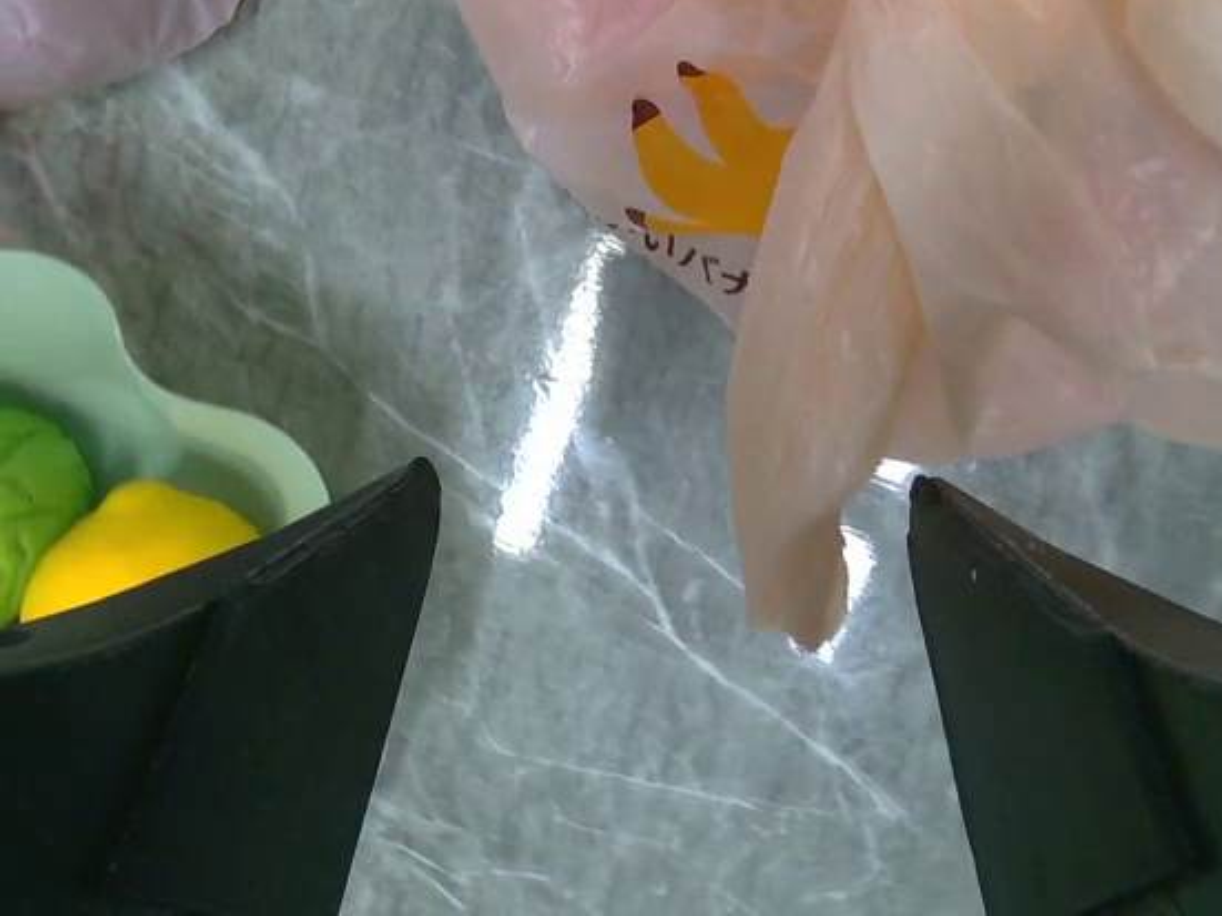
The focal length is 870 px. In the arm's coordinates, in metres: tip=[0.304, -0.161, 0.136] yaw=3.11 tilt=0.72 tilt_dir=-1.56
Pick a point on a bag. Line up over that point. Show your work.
Bag: pixel (928, 45)
Spot straight below the gripper: (709, 380)
Offset right in the image ≈ 0.035 m
Offset up in the image ≈ 0.067 m
Image right, in the arm's axes = (cos(yaw), sin(yaw)) = (cos(3.11), sin(3.11)) = (-1.000, 0.032)
Image up, in the arm's axes = (-sin(yaw), cos(yaw)) = (-0.032, -1.000)
Move = offset right * image right + offset up * image up = 0.035 * (-1.000, 0.032) + 0.067 * (-0.032, -1.000) = (-0.037, -0.066) m
New position = tip + move = (0.304, -0.161) + (-0.037, -0.066) = (0.267, -0.227) m
Distance to move = sqrt((-0.037)^2 + (-0.066)^2) = 0.076 m
Lined up before the move (within 0.02 m)? 0.076 >= 0.02, so no
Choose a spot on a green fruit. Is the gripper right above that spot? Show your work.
Green fruit: pixel (47, 484)
Spot straight below the gripper: (709, 380)
Offset right in the image ≈ -0.190 m
Offset up in the image ≈ -0.027 m
Image right, in the arm's axes = (cos(yaw), sin(yaw)) = (cos(3.11), sin(3.11)) = (-1.000, 0.032)
Image up, in the arm's axes = (-sin(yaw), cos(yaw)) = (-0.032, -1.000)
Move = offset right * image right + offset up * image up = -0.190 * (-1.000, 0.032) + (-0.027) * (-0.032, -1.000) = (0.191, 0.021) m
New position = tip + move = (0.304, -0.161) + (0.191, 0.021) = (0.495, -0.140) m
Distance to move = sqrt(0.191^2 + 0.021^2) = 0.192 m
Lined up (within 0.02 m)? 0.192 >= 0.02, so no
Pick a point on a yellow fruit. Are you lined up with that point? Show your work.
Yellow fruit: pixel (149, 528)
Spot straight below the gripper: (709, 380)
Offset right in the image ≈ -0.154 m
Offset up in the image ≈ -0.037 m
Image right, in the arm's axes = (cos(yaw), sin(yaw)) = (cos(3.11), sin(3.11)) = (-1.000, 0.032)
Image up, in the arm's axes = (-sin(yaw), cos(yaw)) = (-0.032, -1.000)
Move = offset right * image right + offset up * image up = -0.154 * (-1.000, 0.032) + (-0.037) * (-0.032, -1.000) = (0.155, 0.032) m
New position = tip + move = (0.304, -0.161) + (0.155, 0.032) = (0.459, -0.129) m
Distance to move = sqrt(0.155^2 + 0.032^2) = 0.158 m
Lined up (within 0.02 m)? 0.158 >= 0.02, so no
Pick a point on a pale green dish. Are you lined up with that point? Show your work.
Pale green dish: pixel (67, 367)
Spot straight below the gripper: (709, 380)
Offset right in the image ≈ -0.190 m
Offset up in the image ≈ 0.006 m
Image right, in the arm's axes = (cos(yaw), sin(yaw)) = (cos(3.11), sin(3.11)) = (-1.000, 0.032)
Image up, in the arm's axes = (-sin(yaw), cos(yaw)) = (-0.032, -1.000)
Move = offset right * image right + offset up * image up = -0.190 * (-1.000, 0.032) + 0.006 * (-0.032, -1.000) = (0.190, -0.012) m
New position = tip + move = (0.304, -0.161) + (0.190, -0.012) = (0.494, -0.173) m
Distance to move = sqrt(0.190^2 + (-0.012)^2) = 0.190 m
Lined up (within 0.02 m)? 0.190 >= 0.02, so no
